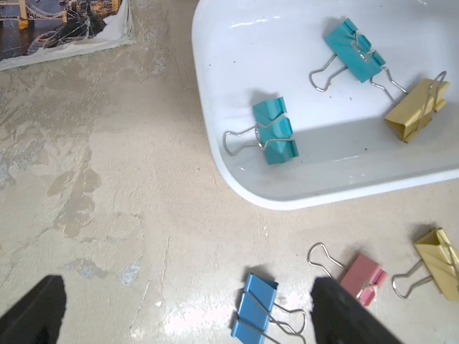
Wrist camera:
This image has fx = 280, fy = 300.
Operator: False or true: from the camera, it is false that the yellow clip @ x=409, y=117 is right of the blue binder clip @ x=258, y=297?
Robot: false
Operator: If the yellow clip @ x=409, y=117 is the target, which direction of camera turn would worsen the aim, right or left?
Robot: left
